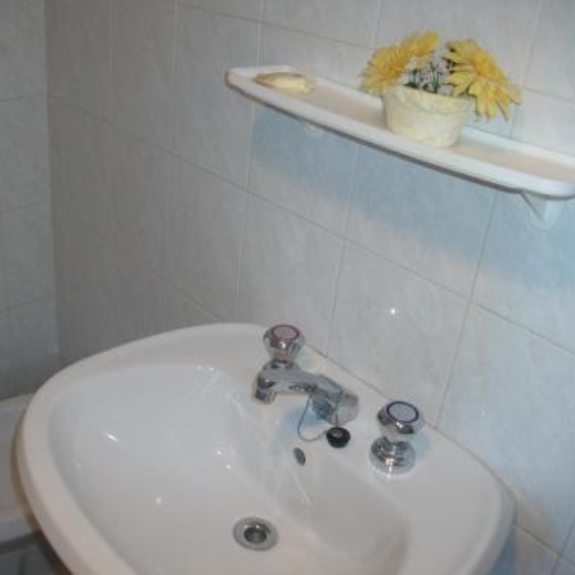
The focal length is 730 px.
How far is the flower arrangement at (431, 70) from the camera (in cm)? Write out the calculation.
Endpoints: (367, 62), (520, 95)
Actual size ~ 17.9 cm
Size in the image = sqrt((520 - 367)**2 + (95 - 62)**2) = 157 px
Depth = focal length * actual size / size in the image = 730 * 17.9 / 157 = 83.2 cm
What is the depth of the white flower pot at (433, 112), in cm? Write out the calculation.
Endpoints: (381, 100), (469, 118)
Actual size ~ 10.1 cm
Size in the image = sqrt((469 - 381)**2 + (118 - 100)**2) = 90 px
Depth = focal length * actual size / size in the image = 730 * 10.1 / 90 = 81.9 cm
